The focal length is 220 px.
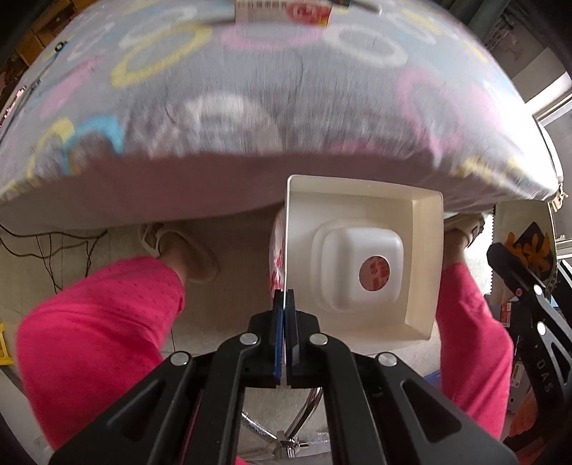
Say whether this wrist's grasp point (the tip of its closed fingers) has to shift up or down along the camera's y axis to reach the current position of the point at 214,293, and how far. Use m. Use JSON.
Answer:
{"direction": "down", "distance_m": 0.098}

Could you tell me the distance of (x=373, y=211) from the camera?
0.123m

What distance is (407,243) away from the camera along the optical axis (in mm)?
128

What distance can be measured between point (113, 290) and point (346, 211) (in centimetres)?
24.1

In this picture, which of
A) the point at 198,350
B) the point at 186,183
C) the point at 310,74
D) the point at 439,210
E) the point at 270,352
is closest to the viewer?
the point at 270,352

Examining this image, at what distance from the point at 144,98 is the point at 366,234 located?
18.8cm

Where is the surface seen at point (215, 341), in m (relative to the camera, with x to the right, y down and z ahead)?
(-0.179, 0.262, 0.508)

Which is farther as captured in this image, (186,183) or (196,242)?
(196,242)

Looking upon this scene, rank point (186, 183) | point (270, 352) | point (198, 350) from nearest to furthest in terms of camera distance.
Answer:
1. point (270, 352)
2. point (186, 183)
3. point (198, 350)

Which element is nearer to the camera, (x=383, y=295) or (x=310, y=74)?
(x=383, y=295)

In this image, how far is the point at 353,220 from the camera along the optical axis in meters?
0.122

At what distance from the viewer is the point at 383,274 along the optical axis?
11.0 centimetres

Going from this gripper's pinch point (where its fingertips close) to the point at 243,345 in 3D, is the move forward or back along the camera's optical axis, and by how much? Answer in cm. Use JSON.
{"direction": "back", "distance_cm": 5.9}

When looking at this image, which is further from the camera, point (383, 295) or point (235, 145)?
point (235, 145)

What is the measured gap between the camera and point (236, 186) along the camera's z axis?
214 millimetres

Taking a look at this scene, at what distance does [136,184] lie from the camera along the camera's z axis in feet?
0.557

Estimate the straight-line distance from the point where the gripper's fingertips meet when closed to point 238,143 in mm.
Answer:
108

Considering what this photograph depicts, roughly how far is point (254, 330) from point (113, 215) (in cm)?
31.4

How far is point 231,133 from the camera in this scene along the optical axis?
0.446 feet

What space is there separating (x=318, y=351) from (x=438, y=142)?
0.203 metres

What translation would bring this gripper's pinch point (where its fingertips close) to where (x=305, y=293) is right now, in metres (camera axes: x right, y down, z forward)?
(0.012, -0.005, -0.007)

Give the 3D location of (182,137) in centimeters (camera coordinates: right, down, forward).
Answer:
(-7.1, -7.2, 12.9)

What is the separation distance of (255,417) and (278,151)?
665mm

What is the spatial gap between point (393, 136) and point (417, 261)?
0.101 metres

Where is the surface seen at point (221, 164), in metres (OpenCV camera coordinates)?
(-0.047, -0.059, 0.156)

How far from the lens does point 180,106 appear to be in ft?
0.404

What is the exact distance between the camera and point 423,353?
0.554 meters
